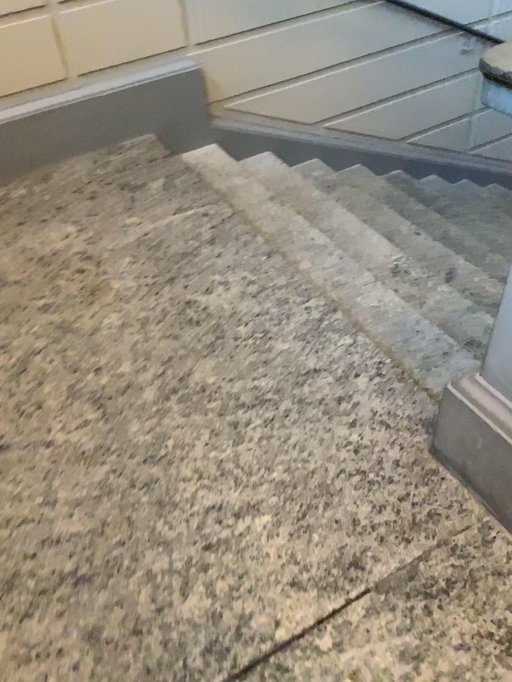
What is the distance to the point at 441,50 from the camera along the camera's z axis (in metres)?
3.63

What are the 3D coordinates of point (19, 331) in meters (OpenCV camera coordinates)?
(-0.80, -0.03, 2.01)

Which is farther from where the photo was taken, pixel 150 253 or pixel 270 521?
pixel 150 253

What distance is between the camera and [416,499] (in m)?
1.45

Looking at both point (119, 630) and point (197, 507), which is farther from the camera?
point (197, 507)

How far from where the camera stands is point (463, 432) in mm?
1370

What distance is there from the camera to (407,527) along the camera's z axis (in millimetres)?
1405

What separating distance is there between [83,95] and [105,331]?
1358mm

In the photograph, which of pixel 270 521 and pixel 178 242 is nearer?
pixel 270 521

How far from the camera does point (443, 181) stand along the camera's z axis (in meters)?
4.22

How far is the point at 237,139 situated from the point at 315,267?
129 cm

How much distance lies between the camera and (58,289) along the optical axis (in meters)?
2.15

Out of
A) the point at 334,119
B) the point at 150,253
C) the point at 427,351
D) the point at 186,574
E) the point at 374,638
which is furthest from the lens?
the point at 334,119

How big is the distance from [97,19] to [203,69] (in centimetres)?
57

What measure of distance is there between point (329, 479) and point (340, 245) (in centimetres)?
135

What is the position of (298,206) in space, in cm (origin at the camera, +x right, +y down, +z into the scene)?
(20, -65, 284)

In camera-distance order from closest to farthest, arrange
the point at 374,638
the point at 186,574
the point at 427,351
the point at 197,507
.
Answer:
the point at 374,638
the point at 186,574
the point at 197,507
the point at 427,351

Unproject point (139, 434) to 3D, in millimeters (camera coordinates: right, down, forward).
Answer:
(-325, 262, 1663)

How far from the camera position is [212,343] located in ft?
6.24

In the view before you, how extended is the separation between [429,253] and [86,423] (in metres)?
1.90

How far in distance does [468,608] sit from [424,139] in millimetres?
3410

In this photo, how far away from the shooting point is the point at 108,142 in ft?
9.42

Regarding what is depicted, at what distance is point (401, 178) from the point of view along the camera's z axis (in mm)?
3928
